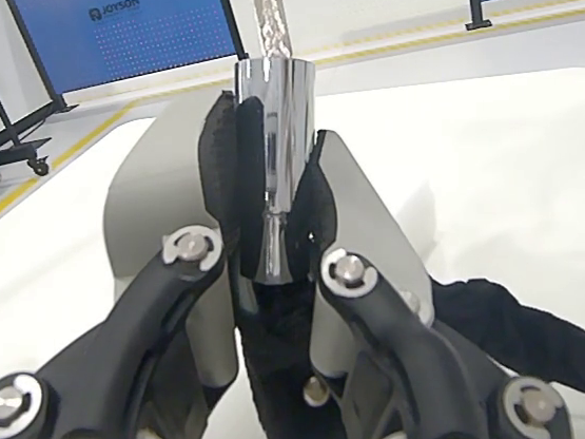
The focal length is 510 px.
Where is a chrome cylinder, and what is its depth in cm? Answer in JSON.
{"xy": [276, 91], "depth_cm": 11.7}
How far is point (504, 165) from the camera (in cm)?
39.4
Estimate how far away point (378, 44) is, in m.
3.092
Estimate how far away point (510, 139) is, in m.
0.425
